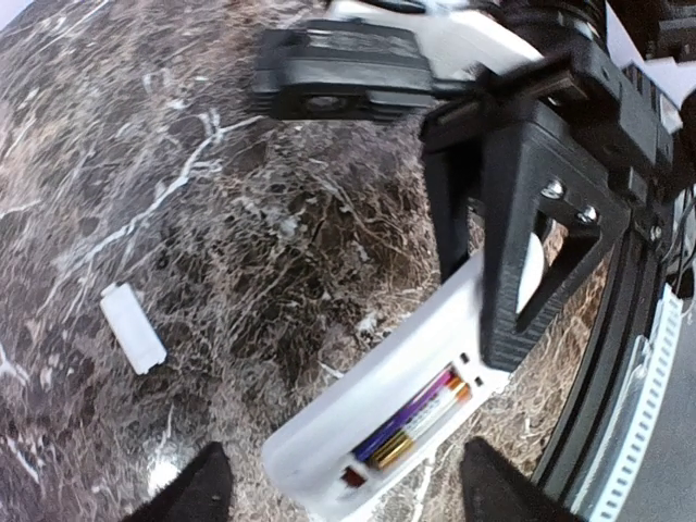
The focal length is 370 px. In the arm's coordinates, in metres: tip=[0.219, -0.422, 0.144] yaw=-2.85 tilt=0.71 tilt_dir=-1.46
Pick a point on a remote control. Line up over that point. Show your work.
Remote control: at (359, 419)
Going straight down, the gripper lands at: (339, 448)
Offset right in the image ≈ 0.006 m
Offset up in the image ≈ 0.010 m
Image right, in the arm's axes = (cos(yaw), sin(yaw)) = (cos(-2.85), sin(-2.85)) = (-0.958, -0.287)
Image up, in the arm's axes = (-sin(yaw), cos(yaw)) = (0.287, -0.958)
Move = offset right × image right + offset up × image up = 0.006 × (-0.958, -0.287) + 0.010 × (0.287, -0.958) = (-0.003, -0.011) m
Target = tip + move = (0.219, -0.422) + (-0.003, -0.011) = (0.216, -0.433) m
Distance to move = √((-0.003)² + (-0.011)²) = 0.011 m
Lined up before the move (within 0.02 m)? 0.011 < 0.02, so yes
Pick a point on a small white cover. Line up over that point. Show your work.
Small white cover: at (133, 326)
Going straight down, the gripper lands at: (339, 448)
Offset right in the image ≈ -0.115 m
Offset up in the image ≈ 0.047 m
Image right, in the arm's axes = (cos(yaw), sin(yaw)) = (cos(-2.85), sin(-2.85)) = (-0.958, -0.287)
Image up, in the arm's axes = (-sin(yaw), cos(yaw)) = (0.287, -0.958)
Move = offset right × image right + offset up × image up = -0.115 × (-0.958, -0.287) + 0.047 × (0.287, -0.958) = (0.124, -0.012) m
Target = tip + move = (0.219, -0.422) + (0.124, -0.012) = (0.343, -0.434) m
Distance to move = √(0.124² + (-0.012)²) = 0.125 m
Lined up before the move (within 0.02 m)? 0.125 ≥ 0.02, so no
